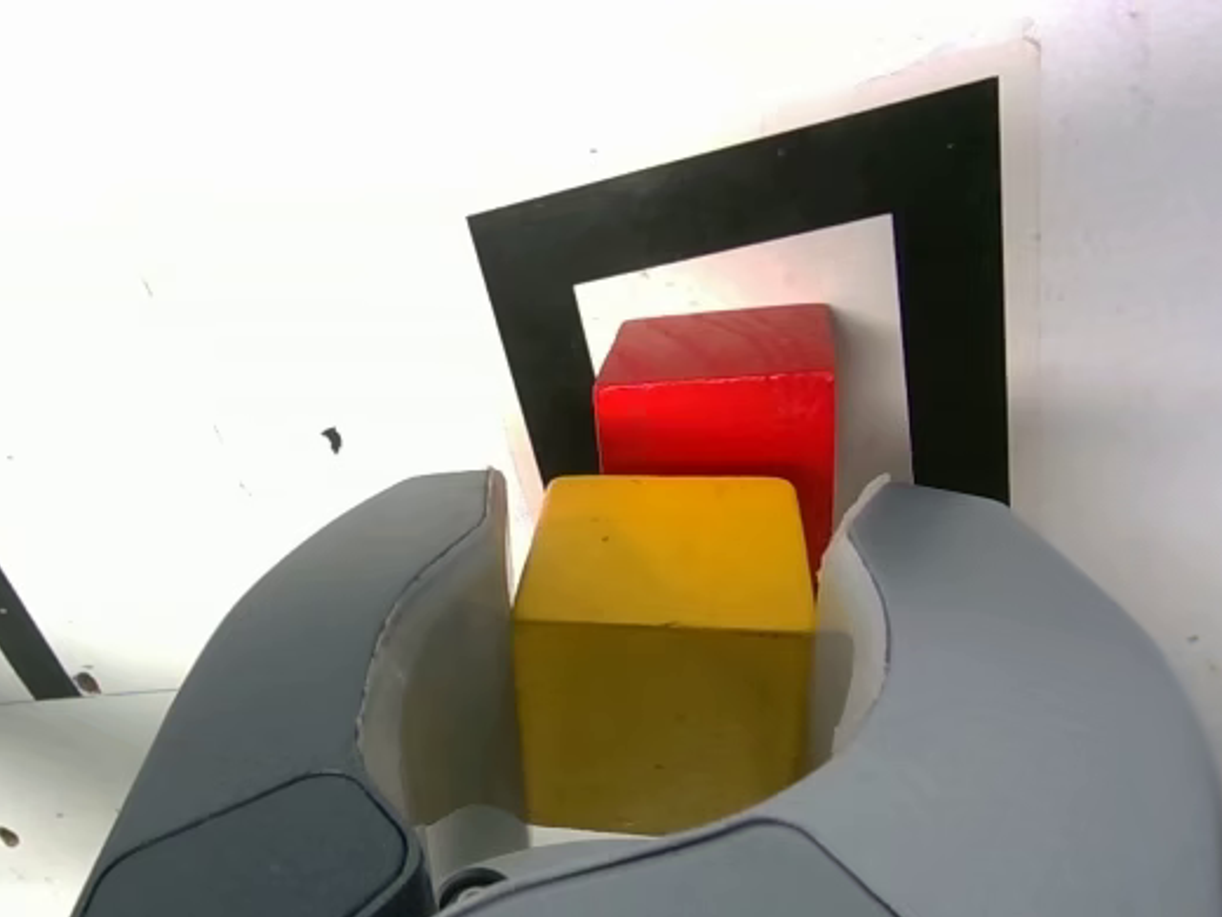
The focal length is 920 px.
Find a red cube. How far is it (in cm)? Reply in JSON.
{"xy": [717, 415], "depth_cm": 15.6}
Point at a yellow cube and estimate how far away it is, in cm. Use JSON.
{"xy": [661, 638], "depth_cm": 11.7}
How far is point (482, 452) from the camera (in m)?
0.214
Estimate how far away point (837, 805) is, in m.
0.064
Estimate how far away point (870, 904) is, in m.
0.058
